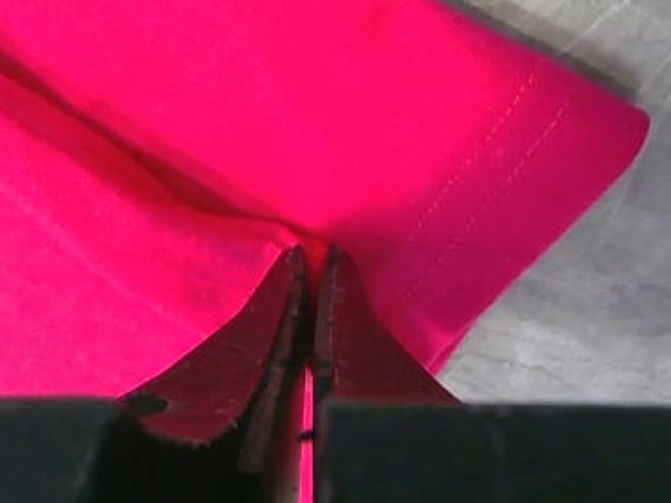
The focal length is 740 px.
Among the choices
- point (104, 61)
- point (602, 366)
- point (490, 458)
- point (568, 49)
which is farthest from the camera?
point (602, 366)

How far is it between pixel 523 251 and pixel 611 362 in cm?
3.8

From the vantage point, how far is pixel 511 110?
0.423 ft

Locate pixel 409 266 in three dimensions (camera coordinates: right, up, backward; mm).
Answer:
(16, -3, -156)

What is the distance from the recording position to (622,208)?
14.0cm

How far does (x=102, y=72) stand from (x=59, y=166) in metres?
0.026

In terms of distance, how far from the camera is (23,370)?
21.7 centimetres

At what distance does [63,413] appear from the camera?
3.5 cm

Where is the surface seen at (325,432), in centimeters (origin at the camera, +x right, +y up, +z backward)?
(0.0, -0.8, -3.4)

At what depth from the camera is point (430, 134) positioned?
13.6 centimetres

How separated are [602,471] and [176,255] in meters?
0.144

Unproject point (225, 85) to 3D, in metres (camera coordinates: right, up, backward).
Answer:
(-0.021, 0.032, -0.141)

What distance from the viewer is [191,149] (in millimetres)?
153

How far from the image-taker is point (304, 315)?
0.378 feet

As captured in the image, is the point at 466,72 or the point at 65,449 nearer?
the point at 65,449

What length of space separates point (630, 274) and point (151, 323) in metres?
0.114

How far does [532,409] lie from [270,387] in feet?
0.176

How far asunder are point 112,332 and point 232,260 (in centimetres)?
5.1

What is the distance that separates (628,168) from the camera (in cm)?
13.4

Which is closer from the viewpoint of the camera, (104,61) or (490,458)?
(490,458)

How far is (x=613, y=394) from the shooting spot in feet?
0.559

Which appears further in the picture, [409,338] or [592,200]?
[409,338]

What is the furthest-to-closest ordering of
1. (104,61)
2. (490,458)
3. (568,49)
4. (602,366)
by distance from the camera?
(602,366)
(104,61)
(568,49)
(490,458)
